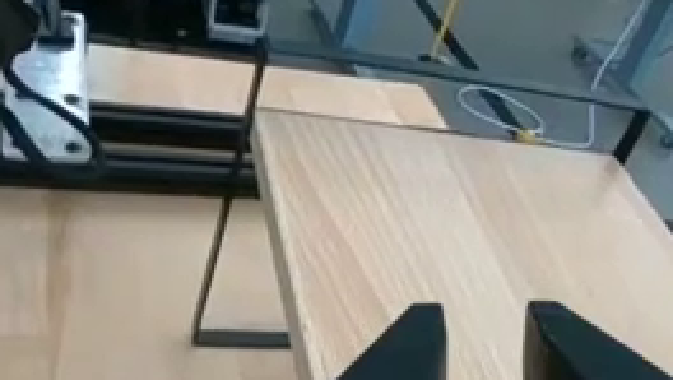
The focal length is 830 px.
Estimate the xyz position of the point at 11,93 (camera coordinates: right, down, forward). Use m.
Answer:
(-0.200, -0.060, 0.523)

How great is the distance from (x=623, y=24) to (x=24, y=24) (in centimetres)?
362.1

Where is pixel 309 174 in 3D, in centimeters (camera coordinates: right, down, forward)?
(-1.0, -0.6, 34.1)

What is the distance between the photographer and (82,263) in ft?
1.534

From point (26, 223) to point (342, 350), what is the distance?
284 millimetres

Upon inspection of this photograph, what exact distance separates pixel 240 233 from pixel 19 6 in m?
0.182

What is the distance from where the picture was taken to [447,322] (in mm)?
288

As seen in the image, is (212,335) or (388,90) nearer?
(212,335)

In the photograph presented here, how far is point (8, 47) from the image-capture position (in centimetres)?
45.6

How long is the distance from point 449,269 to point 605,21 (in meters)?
3.630

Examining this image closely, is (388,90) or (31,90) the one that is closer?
(31,90)

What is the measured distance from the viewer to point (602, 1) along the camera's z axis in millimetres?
3874

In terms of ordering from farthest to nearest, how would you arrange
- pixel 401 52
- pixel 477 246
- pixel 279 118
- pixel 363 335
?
pixel 401 52, pixel 279 118, pixel 477 246, pixel 363 335

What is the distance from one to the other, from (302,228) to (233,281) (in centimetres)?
18.6

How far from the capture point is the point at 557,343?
0.088 meters

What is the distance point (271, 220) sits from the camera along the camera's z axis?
0.318m

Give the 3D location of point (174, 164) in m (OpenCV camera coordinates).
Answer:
(-0.102, -0.016, 0.534)

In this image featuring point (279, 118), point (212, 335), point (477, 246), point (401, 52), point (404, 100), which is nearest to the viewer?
point (477, 246)

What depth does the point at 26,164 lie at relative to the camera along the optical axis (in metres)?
0.498

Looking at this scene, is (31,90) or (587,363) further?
(31,90)

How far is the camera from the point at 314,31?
2.698 metres

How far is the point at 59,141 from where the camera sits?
0.509 meters

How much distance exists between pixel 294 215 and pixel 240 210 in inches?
9.10
